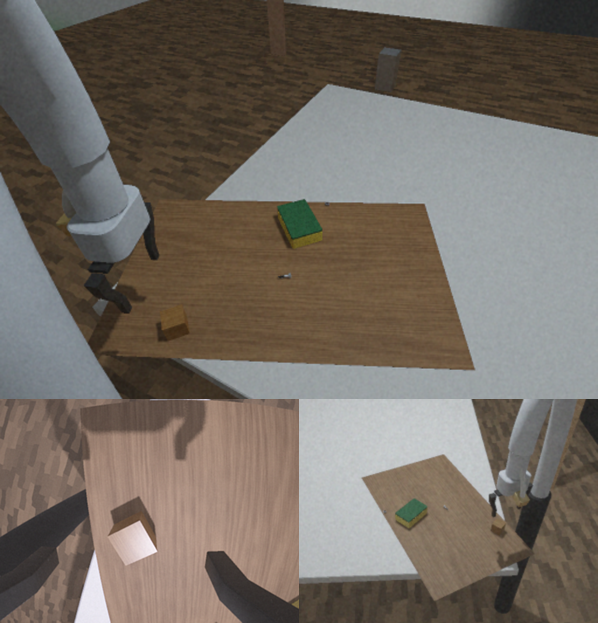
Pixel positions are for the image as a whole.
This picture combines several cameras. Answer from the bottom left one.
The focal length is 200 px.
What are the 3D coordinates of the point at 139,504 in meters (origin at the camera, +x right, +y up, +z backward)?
(-0.010, 0.007, -0.208)

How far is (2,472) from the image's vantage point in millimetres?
965

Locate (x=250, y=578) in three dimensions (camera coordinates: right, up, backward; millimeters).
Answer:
(131, -87, -232)

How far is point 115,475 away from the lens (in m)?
0.200

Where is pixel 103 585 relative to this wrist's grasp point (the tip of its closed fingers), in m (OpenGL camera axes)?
(-0.046, -0.067, -0.133)

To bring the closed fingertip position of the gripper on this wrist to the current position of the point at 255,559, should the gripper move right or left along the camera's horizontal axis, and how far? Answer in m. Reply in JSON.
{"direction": "right", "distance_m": 0.142}

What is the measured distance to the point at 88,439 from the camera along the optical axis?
7.52 inches

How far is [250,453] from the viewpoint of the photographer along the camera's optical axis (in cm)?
19.2

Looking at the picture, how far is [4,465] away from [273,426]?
49.36 inches

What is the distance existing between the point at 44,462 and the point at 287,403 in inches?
54.14

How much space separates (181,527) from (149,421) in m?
0.114

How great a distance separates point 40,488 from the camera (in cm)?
98.9

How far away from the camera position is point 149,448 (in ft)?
0.634

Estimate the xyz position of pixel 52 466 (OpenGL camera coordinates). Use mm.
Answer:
(-502, 234, -959)

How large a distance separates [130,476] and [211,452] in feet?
0.279

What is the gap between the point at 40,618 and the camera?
4.077ft

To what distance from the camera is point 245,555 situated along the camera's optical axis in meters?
0.223

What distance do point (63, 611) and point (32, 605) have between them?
25.3cm

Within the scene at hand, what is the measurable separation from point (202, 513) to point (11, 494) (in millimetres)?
1170

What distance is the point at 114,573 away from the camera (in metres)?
0.230
